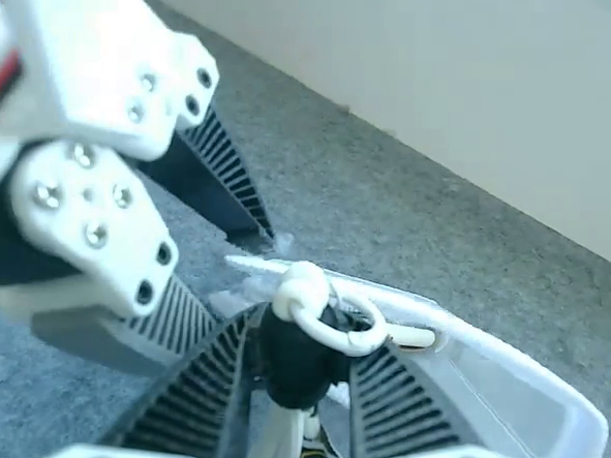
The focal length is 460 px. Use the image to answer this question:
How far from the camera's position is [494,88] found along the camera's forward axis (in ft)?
1.514

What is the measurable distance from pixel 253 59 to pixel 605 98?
0.406 meters

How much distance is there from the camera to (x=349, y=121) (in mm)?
556

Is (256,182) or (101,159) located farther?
(256,182)

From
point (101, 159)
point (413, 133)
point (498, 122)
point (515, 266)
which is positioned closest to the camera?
point (101, 159)

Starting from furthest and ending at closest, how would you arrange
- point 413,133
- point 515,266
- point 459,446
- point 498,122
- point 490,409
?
point 413,133, point 498,122, point 515,266, point 490,409, point 459,446

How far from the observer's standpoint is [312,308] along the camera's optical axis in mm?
109

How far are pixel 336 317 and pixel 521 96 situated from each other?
420 mm

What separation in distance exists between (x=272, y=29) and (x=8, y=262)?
21.77 inches

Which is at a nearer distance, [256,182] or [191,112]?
[191,112]

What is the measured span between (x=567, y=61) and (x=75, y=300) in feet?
1.488

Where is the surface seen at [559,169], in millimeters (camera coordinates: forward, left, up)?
(458, -256, 60)

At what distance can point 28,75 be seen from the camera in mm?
81

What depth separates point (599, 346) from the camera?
0.371 meters

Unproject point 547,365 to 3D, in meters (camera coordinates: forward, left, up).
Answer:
(0.344, -0.182, -0.103)

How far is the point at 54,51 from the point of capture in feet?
0.267

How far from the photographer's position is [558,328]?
14.81 inches

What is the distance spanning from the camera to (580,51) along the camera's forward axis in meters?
0.403

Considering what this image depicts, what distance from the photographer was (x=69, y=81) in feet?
0.277

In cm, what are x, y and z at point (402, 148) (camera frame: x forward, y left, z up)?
(54.0, -11.4, 9.5)

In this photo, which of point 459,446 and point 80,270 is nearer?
point 459,446

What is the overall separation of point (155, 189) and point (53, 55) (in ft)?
1.032

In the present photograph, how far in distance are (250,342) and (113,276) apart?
0.035m
